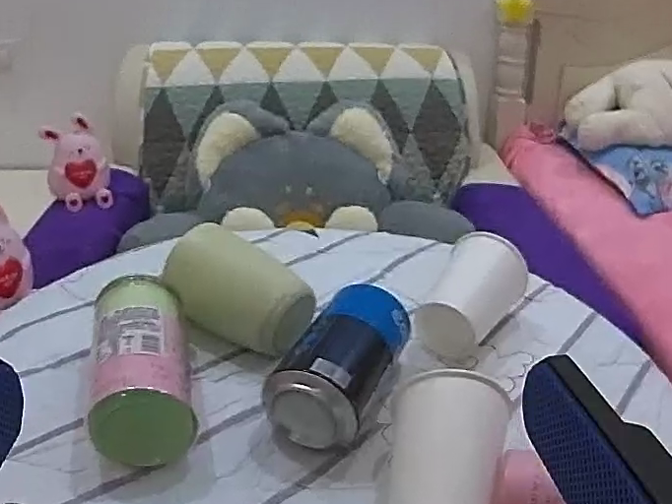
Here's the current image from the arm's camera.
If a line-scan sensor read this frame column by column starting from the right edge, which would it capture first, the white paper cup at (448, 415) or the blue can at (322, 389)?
The white paper cup

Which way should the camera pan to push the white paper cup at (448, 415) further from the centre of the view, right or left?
Left

